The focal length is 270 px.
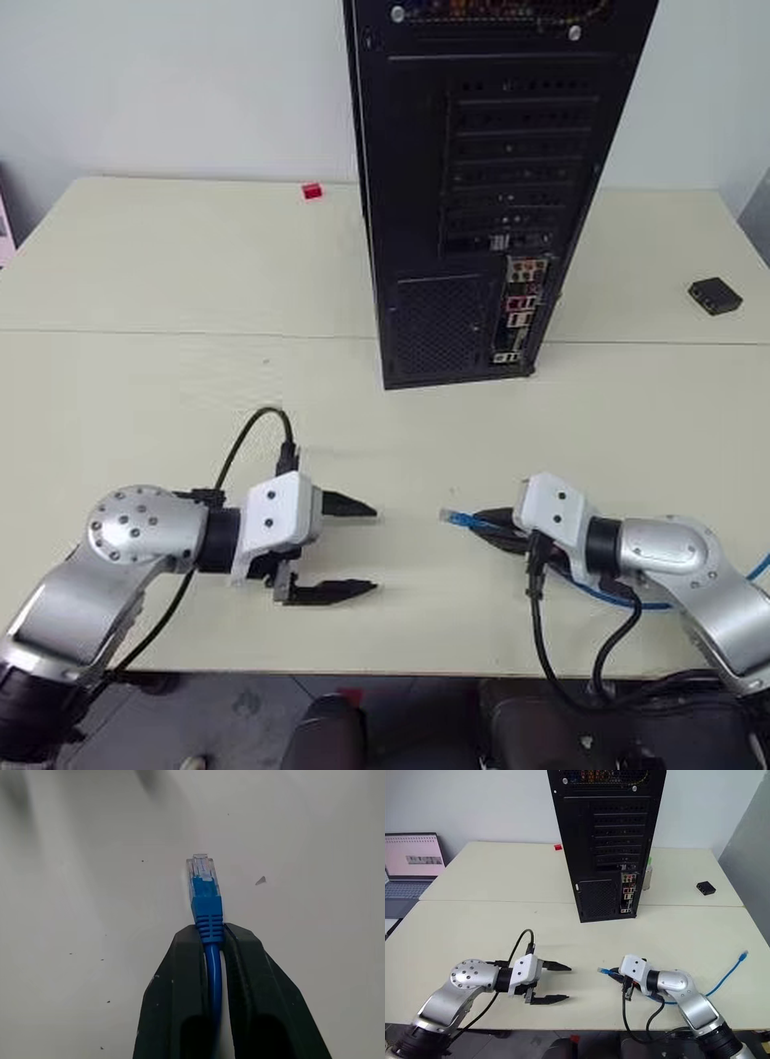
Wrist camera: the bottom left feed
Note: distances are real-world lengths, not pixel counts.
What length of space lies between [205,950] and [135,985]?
28 mm

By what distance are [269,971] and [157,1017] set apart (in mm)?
30

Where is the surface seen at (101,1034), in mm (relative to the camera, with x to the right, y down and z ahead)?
(-30, 39, 87)

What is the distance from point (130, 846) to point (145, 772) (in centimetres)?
6.1

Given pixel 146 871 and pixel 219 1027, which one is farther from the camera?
pixel 146 871

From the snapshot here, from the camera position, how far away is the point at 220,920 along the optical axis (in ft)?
0.324

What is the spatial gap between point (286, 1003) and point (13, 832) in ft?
0.454

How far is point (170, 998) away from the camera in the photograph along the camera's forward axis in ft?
0.209

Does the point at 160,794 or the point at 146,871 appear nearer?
the point at 146,871

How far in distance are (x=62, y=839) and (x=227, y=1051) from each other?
0.116m

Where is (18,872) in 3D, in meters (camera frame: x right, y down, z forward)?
(-0.076, -0.018, 0.114)

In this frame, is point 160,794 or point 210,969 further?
point 160,794

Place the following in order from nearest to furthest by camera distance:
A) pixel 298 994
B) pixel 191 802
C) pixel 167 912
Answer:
pixel 298 994, pixel 167 912, pixel 191 802

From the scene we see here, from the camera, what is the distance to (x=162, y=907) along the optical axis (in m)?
0.114

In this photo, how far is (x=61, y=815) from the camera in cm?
13.4

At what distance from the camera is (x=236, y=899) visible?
0.121 metres

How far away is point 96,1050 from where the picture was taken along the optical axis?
85mm

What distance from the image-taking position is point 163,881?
0.396ft

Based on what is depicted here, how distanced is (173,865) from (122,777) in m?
0.073

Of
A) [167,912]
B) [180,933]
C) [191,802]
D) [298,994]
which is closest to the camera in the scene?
[298,994]

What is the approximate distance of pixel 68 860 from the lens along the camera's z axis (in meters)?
0.121

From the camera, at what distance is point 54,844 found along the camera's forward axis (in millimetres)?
125

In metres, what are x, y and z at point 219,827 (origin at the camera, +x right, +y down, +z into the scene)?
(0.014, -0.046, 0.143)
